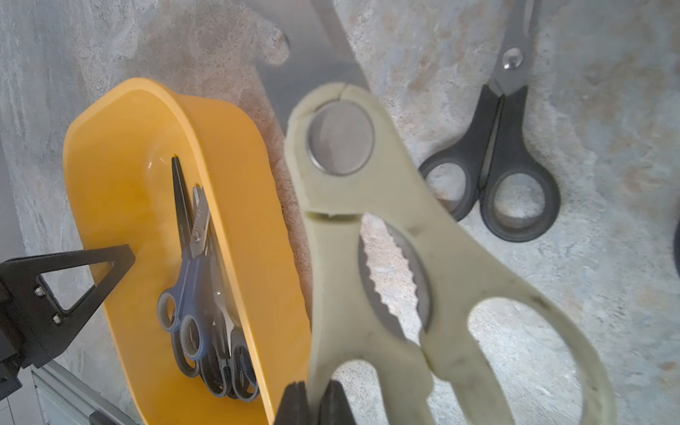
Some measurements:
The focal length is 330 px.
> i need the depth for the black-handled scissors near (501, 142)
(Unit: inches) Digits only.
6.3
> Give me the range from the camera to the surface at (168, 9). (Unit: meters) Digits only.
0.235
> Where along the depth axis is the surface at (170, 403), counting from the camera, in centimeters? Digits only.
26.4
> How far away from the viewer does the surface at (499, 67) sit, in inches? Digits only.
6.1
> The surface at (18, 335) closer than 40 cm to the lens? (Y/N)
Y
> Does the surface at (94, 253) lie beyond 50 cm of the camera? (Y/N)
N
